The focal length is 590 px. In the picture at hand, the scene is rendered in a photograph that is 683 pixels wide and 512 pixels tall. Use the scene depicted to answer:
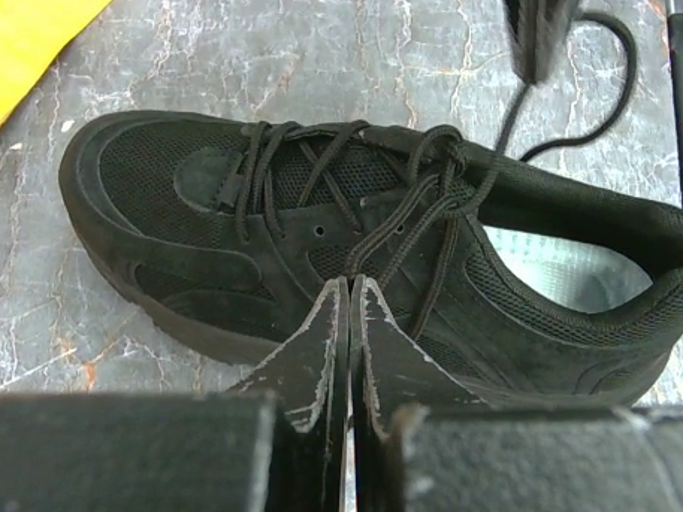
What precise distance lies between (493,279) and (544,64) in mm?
75

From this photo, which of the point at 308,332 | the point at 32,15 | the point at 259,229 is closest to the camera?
the point at 308,332

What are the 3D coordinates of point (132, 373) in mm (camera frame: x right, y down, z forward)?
(-97, 54, 277)

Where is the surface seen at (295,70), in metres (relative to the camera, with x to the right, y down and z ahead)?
(-0.027, -0.110, 0.343)

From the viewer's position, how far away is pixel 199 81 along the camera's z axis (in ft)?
1.098

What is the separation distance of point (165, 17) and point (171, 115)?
125 mm

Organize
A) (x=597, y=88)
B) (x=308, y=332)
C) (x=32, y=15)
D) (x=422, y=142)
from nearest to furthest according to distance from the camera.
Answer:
(x=308, y=332) < (x=422, y=142) < (x=32, y=15) < (x=597, y=88)

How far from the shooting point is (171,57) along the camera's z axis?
33.8 centimetres

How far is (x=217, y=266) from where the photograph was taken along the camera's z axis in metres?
0.235

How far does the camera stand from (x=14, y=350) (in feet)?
0.906

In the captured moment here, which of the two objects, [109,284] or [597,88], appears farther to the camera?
[597,88]

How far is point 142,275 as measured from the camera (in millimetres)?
248

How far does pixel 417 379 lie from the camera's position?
87 mm

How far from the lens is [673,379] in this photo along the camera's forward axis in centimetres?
29.9

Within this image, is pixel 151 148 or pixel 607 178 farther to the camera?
pixel 607 178

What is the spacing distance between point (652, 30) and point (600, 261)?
221 mm

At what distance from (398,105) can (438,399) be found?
0.935 feet

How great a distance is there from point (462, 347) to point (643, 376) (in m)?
0.076

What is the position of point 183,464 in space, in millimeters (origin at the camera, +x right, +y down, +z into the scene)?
(-9, 11, 33)

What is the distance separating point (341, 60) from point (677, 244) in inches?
8.70

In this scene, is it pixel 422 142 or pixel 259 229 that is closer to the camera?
pixel 422 142

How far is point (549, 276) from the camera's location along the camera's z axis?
258mm

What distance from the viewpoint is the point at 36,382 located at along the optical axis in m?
0.272
